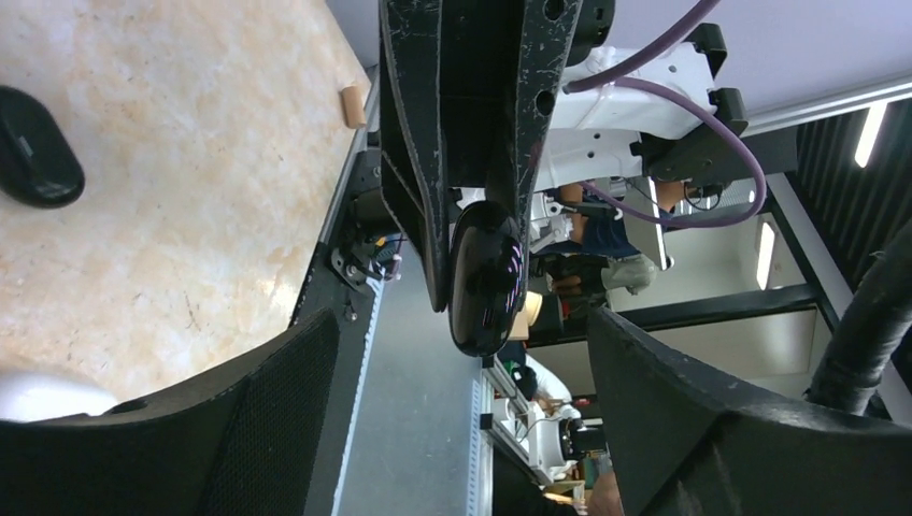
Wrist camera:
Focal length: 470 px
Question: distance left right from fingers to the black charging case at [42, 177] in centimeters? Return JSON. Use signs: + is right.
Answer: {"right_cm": -22.8}

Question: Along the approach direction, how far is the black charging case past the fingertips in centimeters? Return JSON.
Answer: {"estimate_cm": 11.1}

